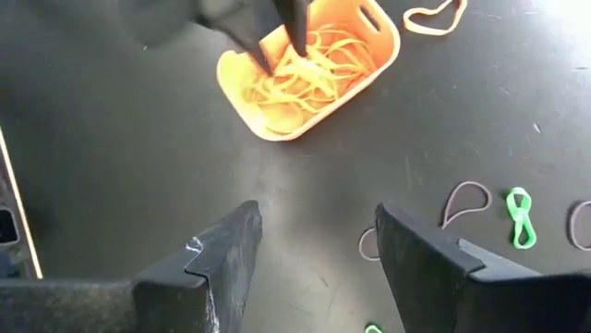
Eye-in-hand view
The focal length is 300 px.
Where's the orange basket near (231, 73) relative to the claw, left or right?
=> left
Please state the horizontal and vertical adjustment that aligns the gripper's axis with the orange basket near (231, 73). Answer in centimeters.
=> left: 7.3 cm, up: 3.7 cm
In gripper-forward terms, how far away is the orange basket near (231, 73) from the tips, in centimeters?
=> 21.7 cm
